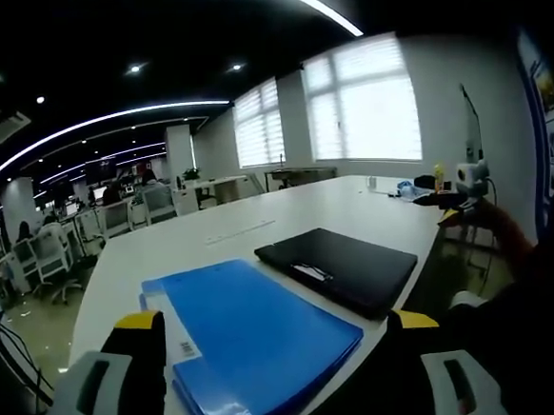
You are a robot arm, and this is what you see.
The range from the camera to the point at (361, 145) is 2.476 m.
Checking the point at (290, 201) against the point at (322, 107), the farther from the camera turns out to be the point at (322, 107).
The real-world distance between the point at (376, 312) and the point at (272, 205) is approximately 0.871 m.
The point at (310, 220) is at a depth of 0.761 m.
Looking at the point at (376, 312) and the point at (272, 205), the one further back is the point at (272, 205).
